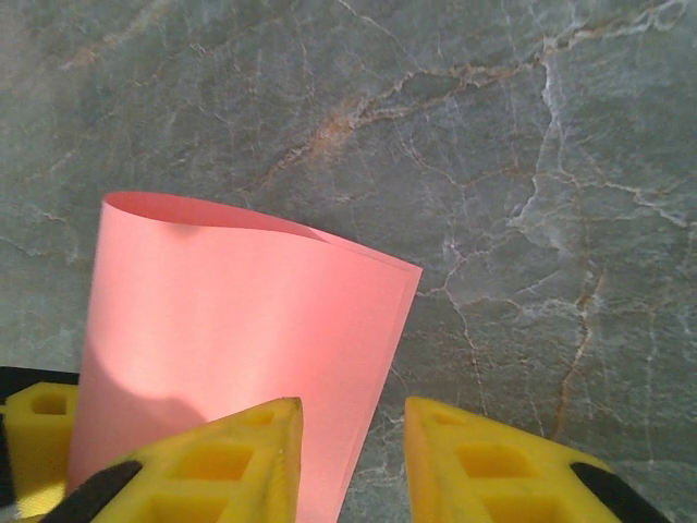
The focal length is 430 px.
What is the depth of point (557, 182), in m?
0.098
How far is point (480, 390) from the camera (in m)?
0.105
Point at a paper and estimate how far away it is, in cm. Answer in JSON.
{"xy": [182, 307], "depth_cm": 10.4}
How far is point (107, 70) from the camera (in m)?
0.202
